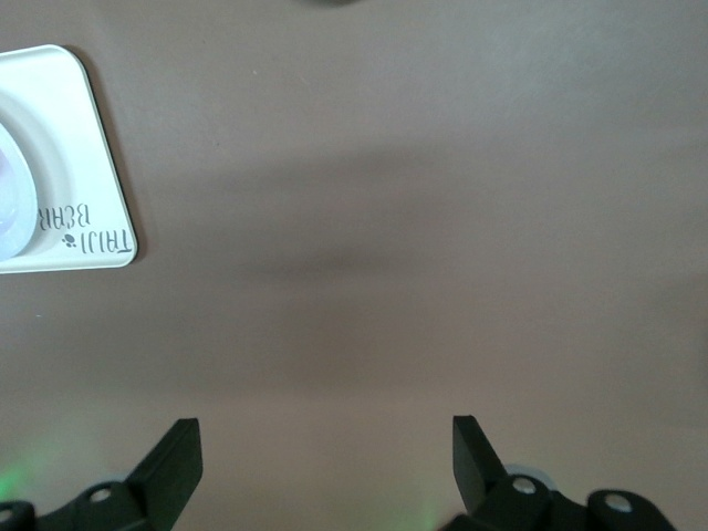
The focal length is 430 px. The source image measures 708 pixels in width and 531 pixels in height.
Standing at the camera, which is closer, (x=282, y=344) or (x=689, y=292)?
(x=689, y=292)

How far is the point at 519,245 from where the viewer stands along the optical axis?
468 mm

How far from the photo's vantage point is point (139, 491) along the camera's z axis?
4.38 inches

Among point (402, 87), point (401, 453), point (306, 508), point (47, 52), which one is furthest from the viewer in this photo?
point (306, 508)

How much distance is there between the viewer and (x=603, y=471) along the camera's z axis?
1.802 feet

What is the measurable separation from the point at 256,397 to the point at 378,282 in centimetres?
26.0

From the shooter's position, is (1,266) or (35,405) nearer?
(1,266)

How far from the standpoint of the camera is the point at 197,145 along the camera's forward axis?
497 mm

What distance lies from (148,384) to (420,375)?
410 mm

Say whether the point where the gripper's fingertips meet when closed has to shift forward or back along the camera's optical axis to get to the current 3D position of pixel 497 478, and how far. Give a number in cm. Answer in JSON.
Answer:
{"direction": "back", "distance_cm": 5.1}

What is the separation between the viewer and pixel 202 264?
0.553 meters

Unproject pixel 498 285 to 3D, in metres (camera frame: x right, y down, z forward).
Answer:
(0.162, 0.021, 0.489)

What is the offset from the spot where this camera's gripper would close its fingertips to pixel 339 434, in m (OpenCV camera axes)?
(-0.014, 0.178, 0.445)

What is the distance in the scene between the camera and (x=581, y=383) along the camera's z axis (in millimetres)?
513

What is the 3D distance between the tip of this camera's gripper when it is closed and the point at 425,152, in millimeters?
351

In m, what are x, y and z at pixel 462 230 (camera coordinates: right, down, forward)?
(0.118, -0.040, 0.474)

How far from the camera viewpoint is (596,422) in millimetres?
526

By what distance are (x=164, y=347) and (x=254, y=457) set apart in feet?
0.716

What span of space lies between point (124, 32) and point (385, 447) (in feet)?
1.991

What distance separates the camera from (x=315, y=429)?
0.614 meters

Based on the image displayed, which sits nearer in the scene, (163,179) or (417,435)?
(163,179)

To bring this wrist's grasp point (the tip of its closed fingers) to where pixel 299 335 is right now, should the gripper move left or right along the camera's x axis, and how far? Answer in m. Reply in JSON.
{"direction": "left", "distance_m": 0.065}

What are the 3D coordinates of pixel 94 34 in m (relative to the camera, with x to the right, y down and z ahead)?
(-0.293, -0.260, 0.474)

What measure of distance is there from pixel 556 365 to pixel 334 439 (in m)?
0.319

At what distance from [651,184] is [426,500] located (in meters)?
0.506

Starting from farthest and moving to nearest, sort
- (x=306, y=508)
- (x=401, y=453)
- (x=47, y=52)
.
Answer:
(x=306, y=508), (x=401, y=453), (x=47, y=52)

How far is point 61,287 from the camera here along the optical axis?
24.00 inches
